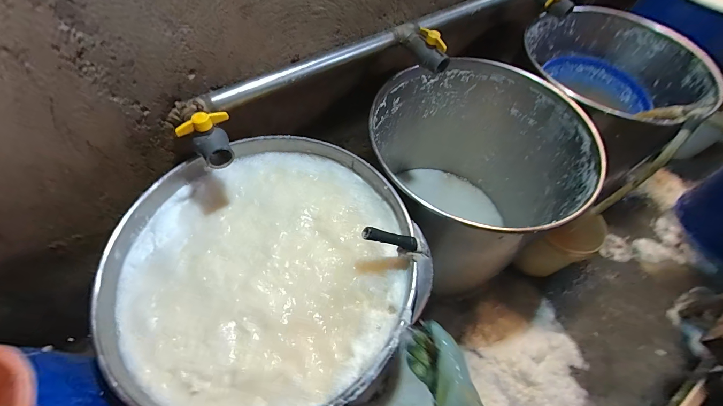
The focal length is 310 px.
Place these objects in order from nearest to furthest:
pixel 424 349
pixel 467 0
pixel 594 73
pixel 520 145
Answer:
1. pixel 424 349
2. pixel 467 0
3. pixel 520 145
4. pixel 594 73

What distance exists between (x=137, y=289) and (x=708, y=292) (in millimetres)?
2288

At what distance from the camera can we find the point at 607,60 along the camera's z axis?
1634 millimetres

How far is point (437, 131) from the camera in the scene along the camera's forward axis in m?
1.629

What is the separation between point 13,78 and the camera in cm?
66.8

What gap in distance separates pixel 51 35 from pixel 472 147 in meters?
1.601

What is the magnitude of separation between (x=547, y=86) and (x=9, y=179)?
1.713 meters

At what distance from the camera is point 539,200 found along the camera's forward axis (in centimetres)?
137.6

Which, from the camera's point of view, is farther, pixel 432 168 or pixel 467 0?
pixel 432 168

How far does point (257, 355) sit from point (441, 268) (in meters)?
0.875

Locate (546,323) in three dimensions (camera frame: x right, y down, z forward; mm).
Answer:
(864, 566, 1461)

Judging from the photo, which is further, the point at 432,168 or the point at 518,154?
the point at 432,168

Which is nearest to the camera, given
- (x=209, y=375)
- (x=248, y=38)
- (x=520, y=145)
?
(x=209, y=375)

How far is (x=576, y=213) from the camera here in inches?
36.36

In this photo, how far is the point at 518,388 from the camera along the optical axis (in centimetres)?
136.9

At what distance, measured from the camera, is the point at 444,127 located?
161.1cm

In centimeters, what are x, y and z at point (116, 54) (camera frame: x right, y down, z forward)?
(-57.9, -35.2, 73.9)

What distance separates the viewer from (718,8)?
1.508m

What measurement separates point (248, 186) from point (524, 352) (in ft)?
4.590

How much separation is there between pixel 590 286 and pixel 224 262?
1737 mm

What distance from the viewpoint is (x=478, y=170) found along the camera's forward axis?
68.15 inches

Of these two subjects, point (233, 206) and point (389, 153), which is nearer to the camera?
point (233, 206)

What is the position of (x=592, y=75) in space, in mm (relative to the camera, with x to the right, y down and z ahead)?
(1252, -691, 1692)
